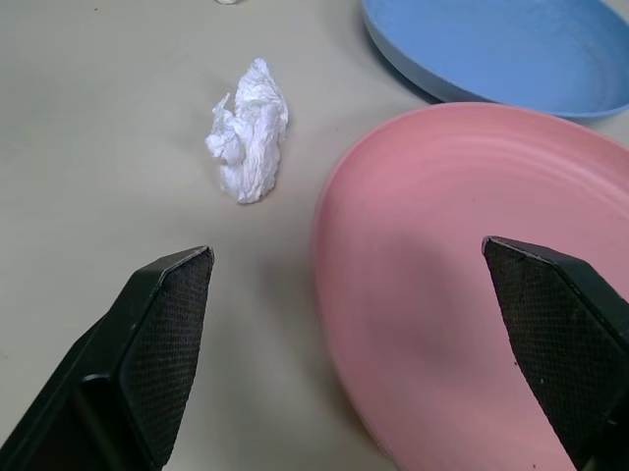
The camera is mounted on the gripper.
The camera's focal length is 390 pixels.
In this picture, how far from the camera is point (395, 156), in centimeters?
approx. 18.4 centimeters
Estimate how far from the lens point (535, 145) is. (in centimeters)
approx. 20.8 centimeters
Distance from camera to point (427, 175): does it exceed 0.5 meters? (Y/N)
N
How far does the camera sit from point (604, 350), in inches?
approx. 2.4 inches
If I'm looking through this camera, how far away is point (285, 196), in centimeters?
approx. 17.9 centimeters
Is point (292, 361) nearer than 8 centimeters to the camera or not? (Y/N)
N
